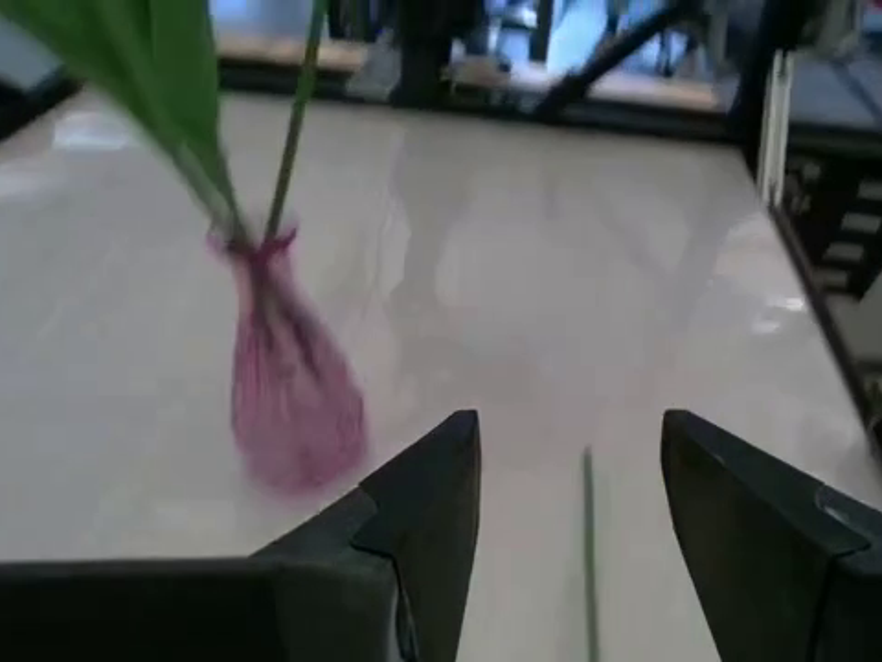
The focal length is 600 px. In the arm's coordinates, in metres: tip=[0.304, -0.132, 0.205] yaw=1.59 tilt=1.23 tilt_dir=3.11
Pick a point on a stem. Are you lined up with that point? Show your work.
Stem: pixel (588, 541)
Spot straight below the gripper: below the picture
Offset right in the picture ≈ 0.053 m
Offset up in the picture ≈ 0.102 m
Picture right, in the arm's axes = (cos(yaw), sin(yaw)) = (cos(1.59), sin(1.59)) = (-0.019, 1.000)
Picture up, in the arm's axes = (-sin(yaw), cos(yaw)) = (-1.000, -0.019)
Move = offset right × picture right + offset up × picture up = 0.053 × (-0.019, 1.000) + 0.102 × (-1.000, -0.019) = (-0.103, 0.051) m
Goal = tip + move = (0.304, -0.132) + (-0.103, 0.051) = (0.201, -0.081) m
Distance to move = √((-0.103)² + 0.051²) = 0.115 m
Lined up (within 0.02 m)? 0.115 ≥ 0.02, so no
